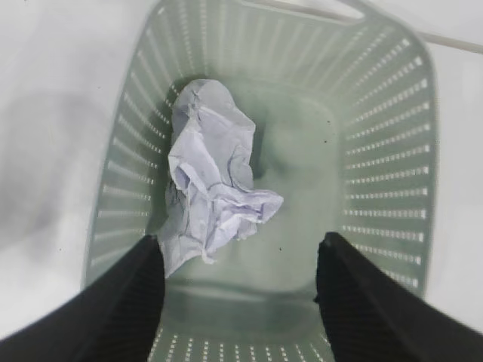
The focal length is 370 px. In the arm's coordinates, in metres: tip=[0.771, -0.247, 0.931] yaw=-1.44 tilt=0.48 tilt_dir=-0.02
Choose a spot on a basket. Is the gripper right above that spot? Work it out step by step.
Basket: at (392, 151)
Spot straight below the gripper: (225, 220)
Gap right in the image ≈ 0.096 m
Gap up in the image ≈ 0.039 m
Image right, in the arm's axes = (cos(yaw), sin(yaw)) = (cos(-1.44), sin(-1.44)) = (0.130, -0.991)
Image up, in the arm's axes = (-sin(yaw), cos(yaw)) = (0.991, 0.130)
Move = gap right × image right + gap up × image up = 0.096 × (0.130, -0.991) + 0.039 × (0.991, 0.130) = (0.051, -0.090) m
Target = tip + move = (0.771, -0.247) + (0.051, -0.090) = (0.822, -0.337) m
Length of the move = √(0.051² + (-0.090)²) = 0.103 m
Lined up (within 0.02 m)? 0.103 ≥ 0.02, so no
